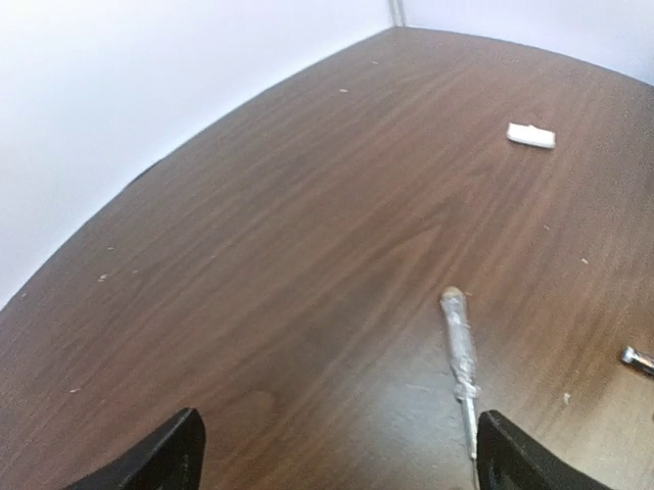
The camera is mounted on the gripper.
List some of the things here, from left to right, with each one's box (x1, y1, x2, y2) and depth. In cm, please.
1. clear handle screwdriver: [440, 287, 479, 462], 20.2 cm
2. white eraser: [507, 124, 555, 149], 31.1 cm

